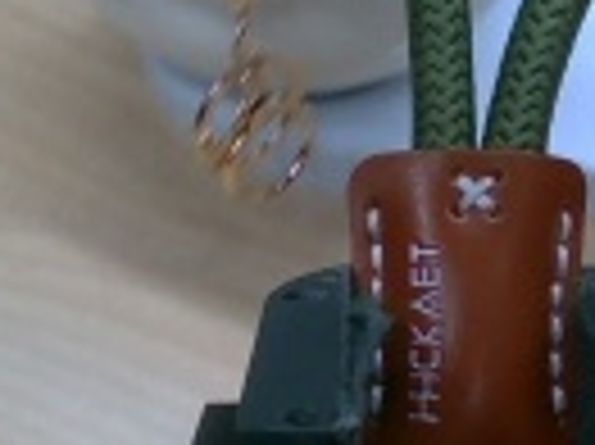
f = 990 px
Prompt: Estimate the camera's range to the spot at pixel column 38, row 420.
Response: 24 centimeters

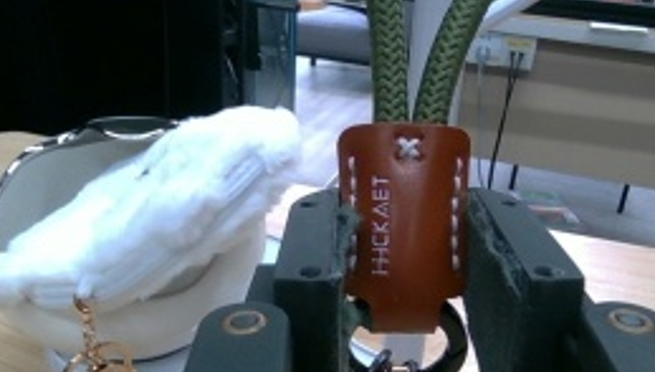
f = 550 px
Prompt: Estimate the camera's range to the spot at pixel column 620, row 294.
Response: 38 centimeters

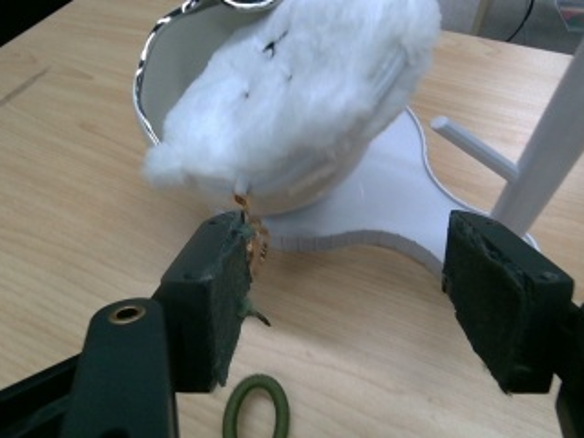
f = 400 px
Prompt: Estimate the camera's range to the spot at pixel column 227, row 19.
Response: 22 centimeters

